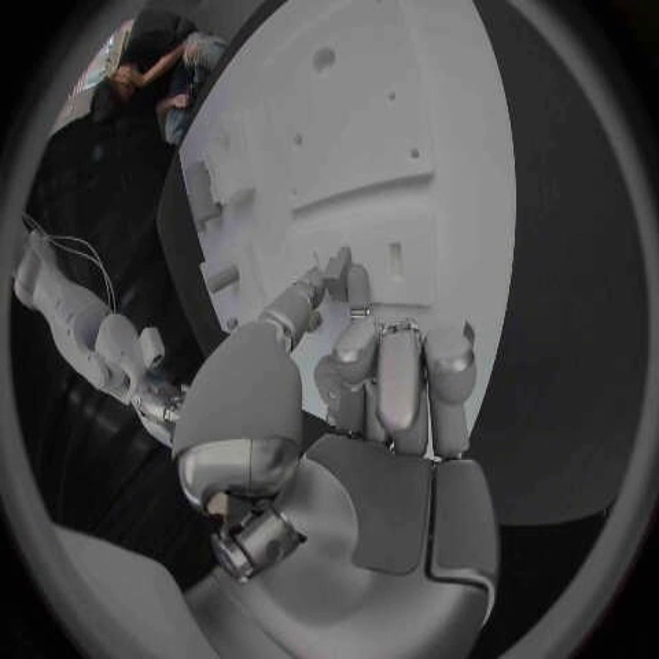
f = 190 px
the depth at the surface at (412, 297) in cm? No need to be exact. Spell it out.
twelve centimetres
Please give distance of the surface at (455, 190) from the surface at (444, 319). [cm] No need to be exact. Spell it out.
seven centimetres
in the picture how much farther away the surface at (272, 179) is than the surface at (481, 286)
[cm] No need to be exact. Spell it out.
five centimetres
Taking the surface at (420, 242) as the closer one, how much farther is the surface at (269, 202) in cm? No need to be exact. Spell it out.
five centimetres
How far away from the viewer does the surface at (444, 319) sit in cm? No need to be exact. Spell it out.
twelve centimetres
